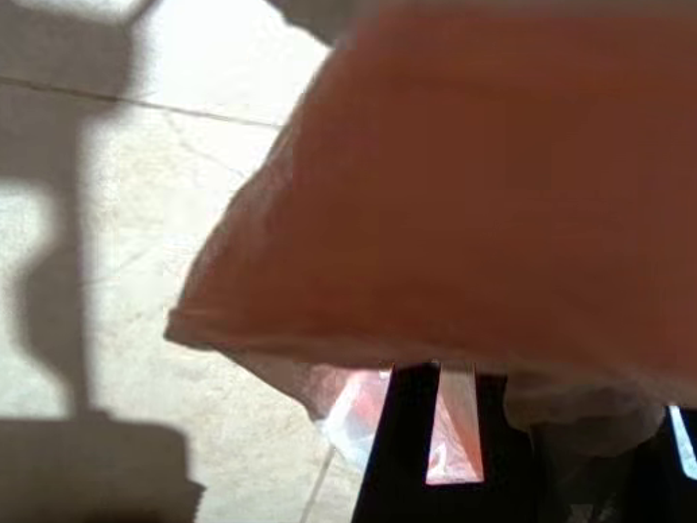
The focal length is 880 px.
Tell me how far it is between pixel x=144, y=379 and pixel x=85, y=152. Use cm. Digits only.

13.4

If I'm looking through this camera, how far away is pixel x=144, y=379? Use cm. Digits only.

45.3

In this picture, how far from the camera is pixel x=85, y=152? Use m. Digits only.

0.367

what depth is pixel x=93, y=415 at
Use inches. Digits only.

18.3

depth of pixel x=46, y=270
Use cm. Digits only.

40.1

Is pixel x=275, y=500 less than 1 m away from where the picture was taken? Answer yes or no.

Yes.

